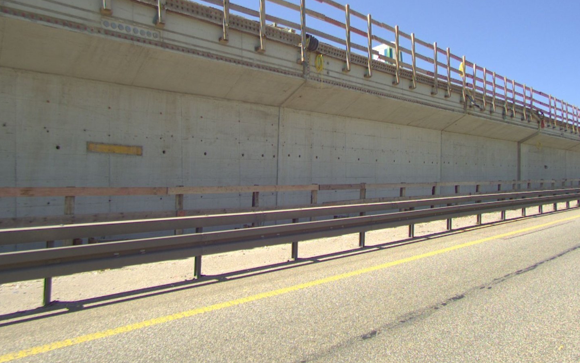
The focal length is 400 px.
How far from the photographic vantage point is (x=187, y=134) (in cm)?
996

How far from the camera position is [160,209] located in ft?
31.0

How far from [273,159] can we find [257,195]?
250cm

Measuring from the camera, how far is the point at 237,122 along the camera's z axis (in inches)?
433

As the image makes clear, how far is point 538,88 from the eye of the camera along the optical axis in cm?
2403

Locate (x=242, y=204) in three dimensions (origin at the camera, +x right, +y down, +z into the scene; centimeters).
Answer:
(-134, 60, 1106)

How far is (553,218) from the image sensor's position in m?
14.1

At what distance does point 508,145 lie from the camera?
24115 mm

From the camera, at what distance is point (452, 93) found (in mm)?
17073

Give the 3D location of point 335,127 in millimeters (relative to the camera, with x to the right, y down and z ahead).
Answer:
(1566, -1789, 13717)

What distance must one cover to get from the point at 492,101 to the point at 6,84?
19753mm

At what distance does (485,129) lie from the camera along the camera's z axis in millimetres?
20971

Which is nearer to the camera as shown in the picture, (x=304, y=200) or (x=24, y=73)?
(x=24, y=73)

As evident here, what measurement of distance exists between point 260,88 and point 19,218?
6341 millimetres

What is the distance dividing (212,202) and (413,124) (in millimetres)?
10148

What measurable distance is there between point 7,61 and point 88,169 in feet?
7.99

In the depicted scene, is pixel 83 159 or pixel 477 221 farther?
pixel 477 221

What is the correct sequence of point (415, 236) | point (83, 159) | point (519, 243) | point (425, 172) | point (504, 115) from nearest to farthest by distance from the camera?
point (83, 159) → point (519, 243) → point (415, 236) → point (425, 172) → point (504, 115)

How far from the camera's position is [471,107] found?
59.7 feet

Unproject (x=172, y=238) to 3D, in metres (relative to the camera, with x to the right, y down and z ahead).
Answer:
(-2.37, 1.11, 8.00)

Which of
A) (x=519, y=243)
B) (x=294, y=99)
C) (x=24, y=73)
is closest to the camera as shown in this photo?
(x=24, y=73)

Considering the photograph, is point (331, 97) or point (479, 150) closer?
point (331, 97)

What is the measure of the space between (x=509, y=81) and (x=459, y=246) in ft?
52.0
